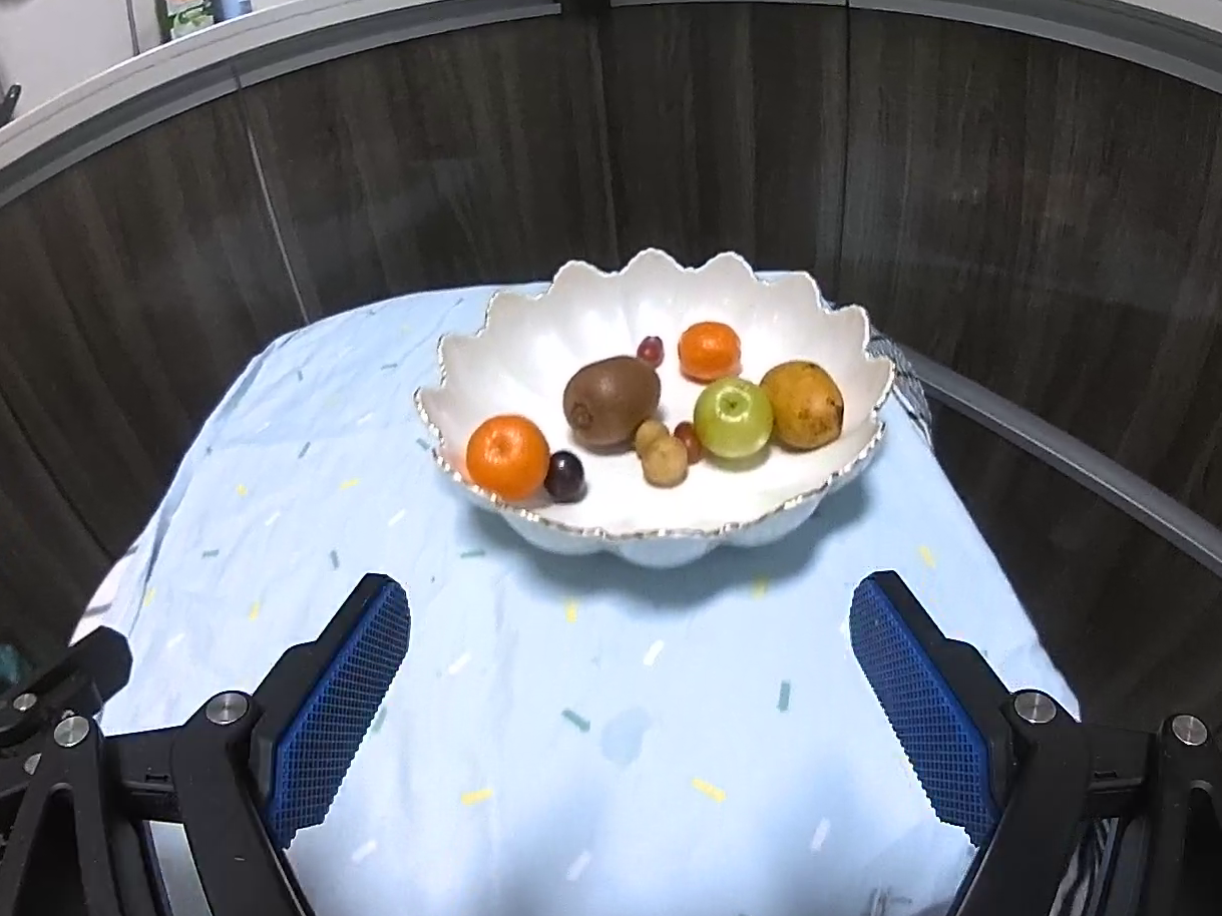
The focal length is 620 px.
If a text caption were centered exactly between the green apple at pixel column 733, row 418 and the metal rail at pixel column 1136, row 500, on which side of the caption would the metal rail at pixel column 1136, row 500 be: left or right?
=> right
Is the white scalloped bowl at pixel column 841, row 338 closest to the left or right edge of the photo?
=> right
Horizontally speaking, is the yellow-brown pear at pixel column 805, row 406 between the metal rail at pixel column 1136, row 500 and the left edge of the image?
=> yes
